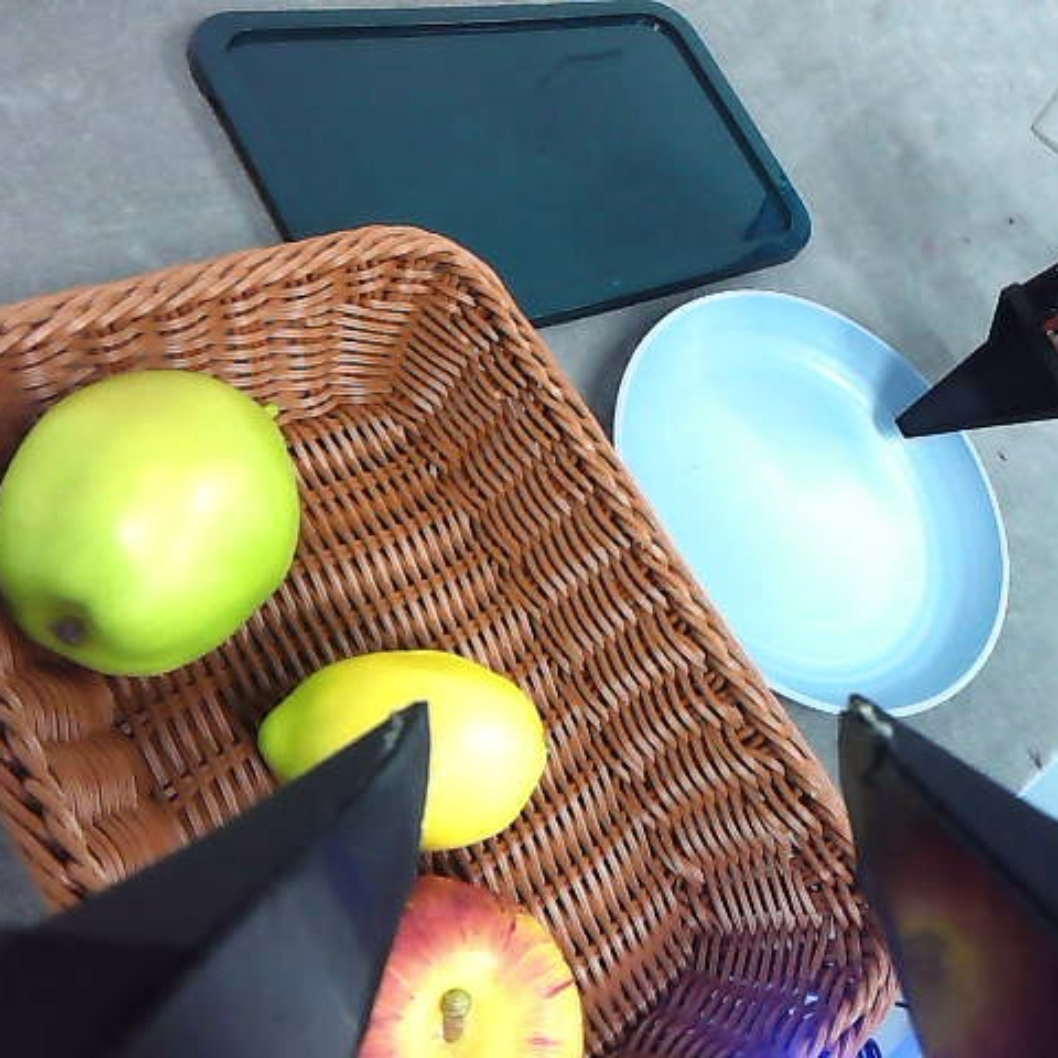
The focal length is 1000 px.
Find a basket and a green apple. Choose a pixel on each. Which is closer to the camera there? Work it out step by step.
Basket: at (580, 730), depth ≈ 35.0 cm
Green apple: at (144, 523), depth ≈ 24.5 cm
Depths: 24.5 < 35.0
Closer: green apple
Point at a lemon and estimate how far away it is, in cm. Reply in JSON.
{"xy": [481, 750], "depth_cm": 27.5}
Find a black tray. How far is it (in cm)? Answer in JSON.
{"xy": [501, 133], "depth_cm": 46.4}
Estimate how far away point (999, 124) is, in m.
0.681
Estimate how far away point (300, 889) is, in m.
0.076
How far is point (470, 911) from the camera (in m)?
0.081
